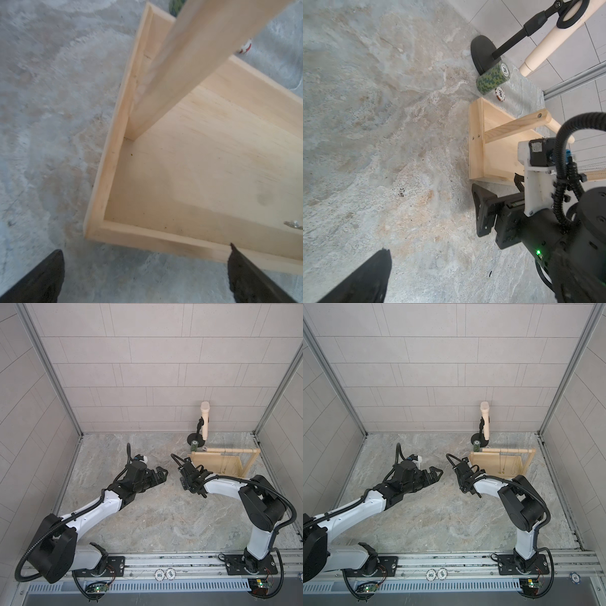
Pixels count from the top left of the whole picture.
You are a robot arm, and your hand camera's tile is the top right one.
**Operator question: is the single chip located at column 499, row 93 on the right of the gripper? Yes or no?**
yes

**Is the gripper going to be short of the single chip located at column 499, row 93 even after moving 25 inches in the direction it points? Yes or no?**
no

